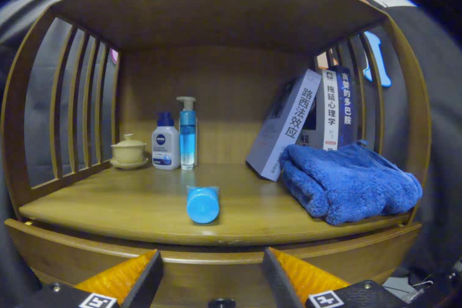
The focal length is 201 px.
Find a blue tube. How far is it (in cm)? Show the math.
Pixel: (203, 204)
Edge pixels: (186, 205), (219, 205)
Size in pixels = 219 - 186 = 33 px
Physical size ≈ 3.0 cm
Distance from the camera = focal length · physical size / size in pixels = 201 · 3.0 / 33 = 18.3 cm
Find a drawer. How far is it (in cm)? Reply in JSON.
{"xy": [210, 273], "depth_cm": 14.1}
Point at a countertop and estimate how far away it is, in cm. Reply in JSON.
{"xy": [137, 207], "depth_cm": 22.0}
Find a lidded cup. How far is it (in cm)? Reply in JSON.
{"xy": [129, 151], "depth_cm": 40.6}
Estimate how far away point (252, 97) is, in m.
0.476
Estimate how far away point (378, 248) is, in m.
0.144
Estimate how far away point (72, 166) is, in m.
0.304
